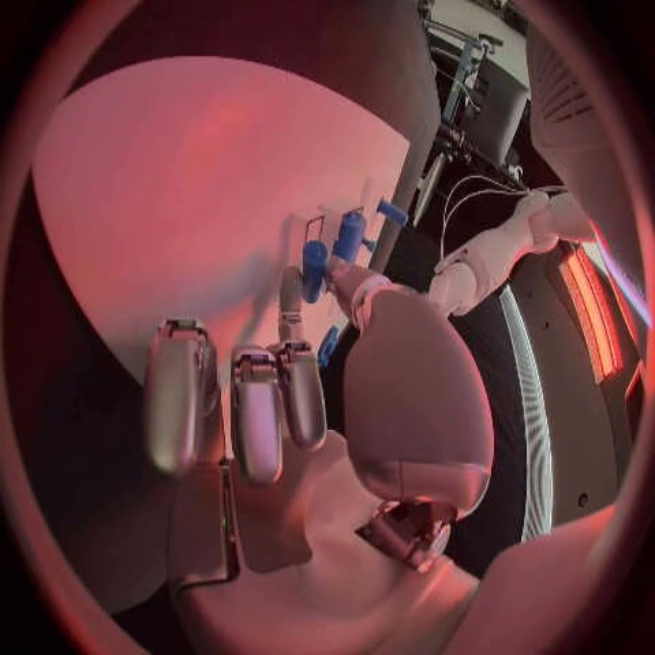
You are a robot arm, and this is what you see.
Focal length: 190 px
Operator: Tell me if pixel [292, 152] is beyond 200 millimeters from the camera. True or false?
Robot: False.
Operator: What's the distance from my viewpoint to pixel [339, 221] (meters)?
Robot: About 0.132 meters.
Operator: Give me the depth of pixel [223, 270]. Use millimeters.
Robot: Maybe 85 millimeters.
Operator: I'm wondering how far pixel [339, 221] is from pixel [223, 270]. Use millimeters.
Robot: Just about 90 millimeters.
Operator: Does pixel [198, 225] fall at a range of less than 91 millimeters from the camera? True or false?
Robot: True.
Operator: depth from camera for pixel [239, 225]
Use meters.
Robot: The camera is 0.081 meters from pixel [239, 225].
